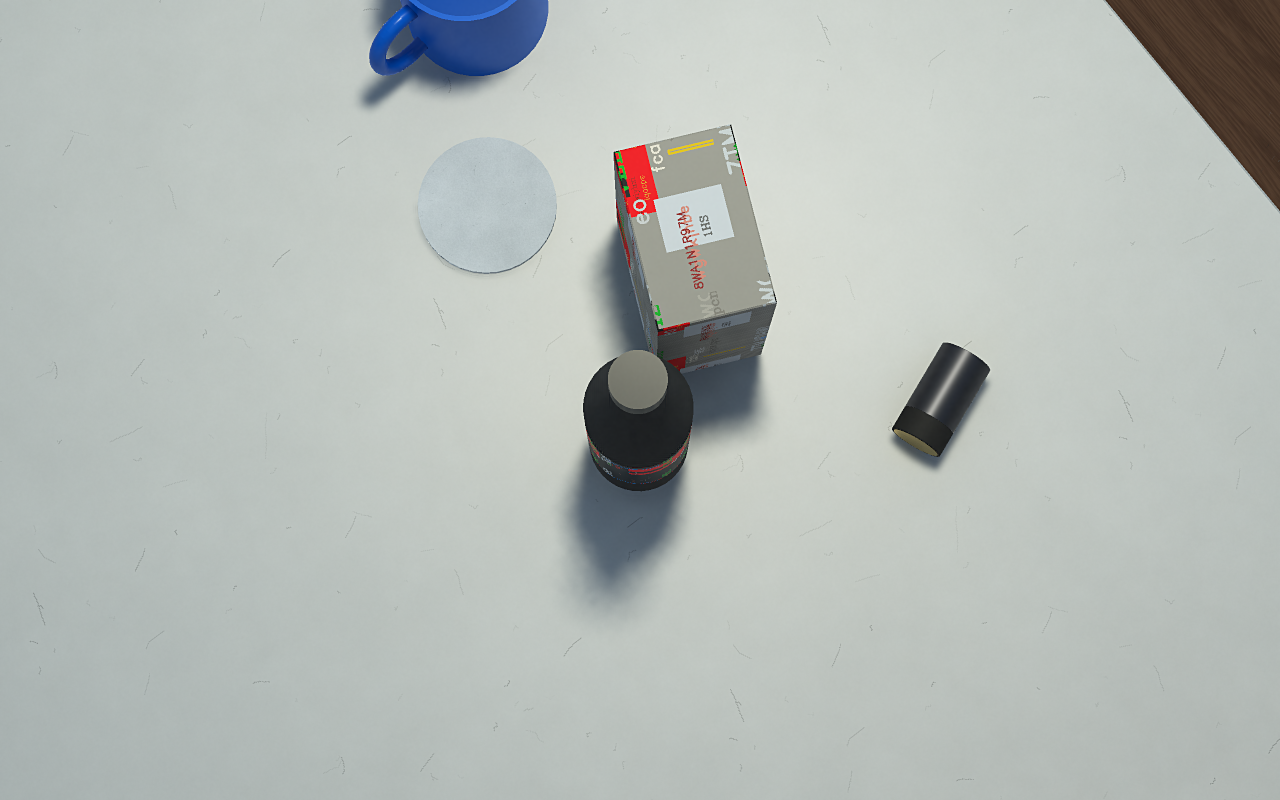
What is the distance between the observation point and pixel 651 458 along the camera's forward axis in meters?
1.138

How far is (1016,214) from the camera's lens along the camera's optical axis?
1303mm

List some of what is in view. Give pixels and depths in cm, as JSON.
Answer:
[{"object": "coaster", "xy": [487, 205], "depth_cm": 130.0}, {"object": "mug", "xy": [462, 36], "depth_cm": 124.2}]

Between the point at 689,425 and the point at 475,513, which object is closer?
the point at 689,425

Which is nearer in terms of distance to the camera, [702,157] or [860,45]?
[702,157]

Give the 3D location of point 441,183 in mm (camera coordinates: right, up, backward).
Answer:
(-122, 133, -1302)

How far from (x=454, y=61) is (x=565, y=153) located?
0.289 ft

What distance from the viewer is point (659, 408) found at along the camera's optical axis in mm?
1082

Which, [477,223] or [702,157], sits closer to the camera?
[702,157]

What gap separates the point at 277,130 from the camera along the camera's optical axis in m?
1.312

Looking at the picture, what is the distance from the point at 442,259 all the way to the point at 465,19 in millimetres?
158

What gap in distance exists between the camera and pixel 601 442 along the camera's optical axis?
1137mm

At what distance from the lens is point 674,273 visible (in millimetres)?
1134

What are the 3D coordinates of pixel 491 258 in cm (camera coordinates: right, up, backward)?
(-9.1, 8.7, -129.5)

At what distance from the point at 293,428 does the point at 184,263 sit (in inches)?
4.87

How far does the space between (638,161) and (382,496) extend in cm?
27.7

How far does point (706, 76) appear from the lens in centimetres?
131.7

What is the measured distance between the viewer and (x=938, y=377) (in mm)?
1256
